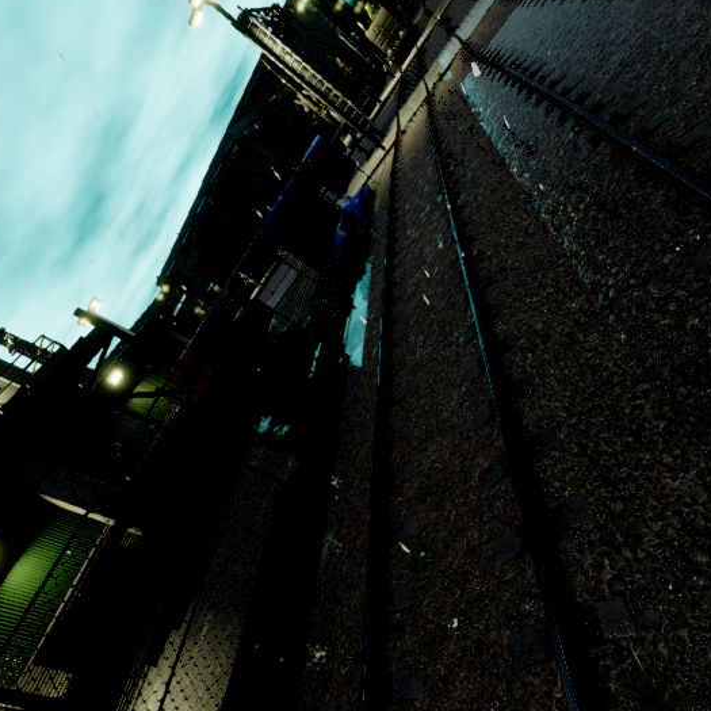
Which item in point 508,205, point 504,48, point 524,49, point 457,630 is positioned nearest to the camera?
point 457,630

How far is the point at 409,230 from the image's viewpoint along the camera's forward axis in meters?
11.0

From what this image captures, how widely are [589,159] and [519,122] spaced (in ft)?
11.6

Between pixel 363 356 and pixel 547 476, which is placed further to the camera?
pixel 363 356

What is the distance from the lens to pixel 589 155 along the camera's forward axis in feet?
18.7

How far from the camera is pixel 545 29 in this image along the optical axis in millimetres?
10224

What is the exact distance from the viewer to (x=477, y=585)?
143 inches

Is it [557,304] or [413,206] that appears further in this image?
[413,206]

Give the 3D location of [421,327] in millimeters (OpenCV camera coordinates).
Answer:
(1155, -478, 7373)

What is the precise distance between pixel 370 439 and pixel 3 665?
34.0ft

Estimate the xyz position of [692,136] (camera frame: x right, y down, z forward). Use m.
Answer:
(3.35, -2.16, 4.26)

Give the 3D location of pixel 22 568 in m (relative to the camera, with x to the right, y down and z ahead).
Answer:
(-8.37, 5.38, 11.04)

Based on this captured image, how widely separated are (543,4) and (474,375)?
11567mm

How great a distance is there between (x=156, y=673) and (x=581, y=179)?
13.4m

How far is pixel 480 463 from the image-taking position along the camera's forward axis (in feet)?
14.4

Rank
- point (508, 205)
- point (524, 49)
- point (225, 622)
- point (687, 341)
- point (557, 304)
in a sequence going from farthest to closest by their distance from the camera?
point (524, 49), point (225, 622), point (508, 205), point (557, 304), point (687, 341)

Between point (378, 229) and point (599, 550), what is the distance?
42.2 ft

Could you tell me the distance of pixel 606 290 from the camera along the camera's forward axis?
432 centimetres

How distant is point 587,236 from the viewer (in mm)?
5013

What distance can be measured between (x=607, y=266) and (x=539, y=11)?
10691 mm

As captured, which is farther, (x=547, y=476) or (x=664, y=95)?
(x=664, y=95)

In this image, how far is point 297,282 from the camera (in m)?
26.1

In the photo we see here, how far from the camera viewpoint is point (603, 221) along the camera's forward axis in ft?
15.9
